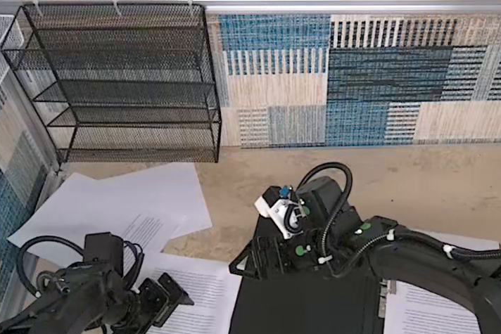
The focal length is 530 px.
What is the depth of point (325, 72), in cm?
111.9
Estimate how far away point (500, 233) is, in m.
1.087
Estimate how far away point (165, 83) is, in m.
1.134
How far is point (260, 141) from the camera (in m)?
1.260
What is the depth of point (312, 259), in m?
0.821
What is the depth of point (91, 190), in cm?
117.9
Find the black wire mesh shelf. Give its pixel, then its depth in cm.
(106, 83), 112.1 cm
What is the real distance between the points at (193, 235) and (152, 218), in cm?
10.0
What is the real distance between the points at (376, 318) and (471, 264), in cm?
39.5
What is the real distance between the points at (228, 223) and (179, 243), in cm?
10.5
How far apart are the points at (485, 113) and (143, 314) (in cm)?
86.1
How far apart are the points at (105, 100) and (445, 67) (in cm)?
73.2
